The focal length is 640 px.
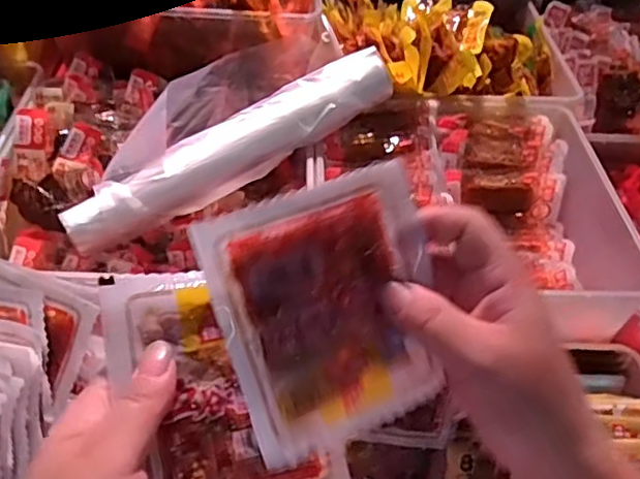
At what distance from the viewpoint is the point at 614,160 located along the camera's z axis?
81.9 centimetres

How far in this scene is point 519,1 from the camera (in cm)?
94.7

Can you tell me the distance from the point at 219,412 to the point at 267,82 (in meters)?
0.485

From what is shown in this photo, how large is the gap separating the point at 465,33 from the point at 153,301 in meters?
0.609

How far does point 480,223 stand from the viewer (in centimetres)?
26.8

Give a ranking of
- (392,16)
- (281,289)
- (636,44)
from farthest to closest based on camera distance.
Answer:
1. (636,44)
2. (392,16)
3. (281,289)

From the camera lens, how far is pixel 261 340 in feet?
0.876

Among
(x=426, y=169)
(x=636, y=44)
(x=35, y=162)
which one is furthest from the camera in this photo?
(x=636, y=44)

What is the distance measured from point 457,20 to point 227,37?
274 millimetres

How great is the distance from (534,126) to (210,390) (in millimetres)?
563

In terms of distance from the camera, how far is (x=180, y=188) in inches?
23.48

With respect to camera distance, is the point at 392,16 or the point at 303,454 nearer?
the point at 303,454

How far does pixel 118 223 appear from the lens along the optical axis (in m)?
0.578

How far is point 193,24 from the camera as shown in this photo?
67.9cm

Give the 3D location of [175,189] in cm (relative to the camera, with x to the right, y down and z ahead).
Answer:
(-13.5, -4.7, 59.4)

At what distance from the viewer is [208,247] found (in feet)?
0.838

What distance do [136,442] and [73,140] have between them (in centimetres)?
44.1

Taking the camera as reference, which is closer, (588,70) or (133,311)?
(133,311)

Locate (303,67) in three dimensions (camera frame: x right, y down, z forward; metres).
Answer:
(-0.019, -0.193, 0.714)

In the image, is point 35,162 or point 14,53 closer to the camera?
point 35,162

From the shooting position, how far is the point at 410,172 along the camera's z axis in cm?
67.7

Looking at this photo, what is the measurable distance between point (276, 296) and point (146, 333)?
59 mm

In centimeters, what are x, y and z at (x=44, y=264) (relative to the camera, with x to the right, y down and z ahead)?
(-25.3, 2.3, 58.8)
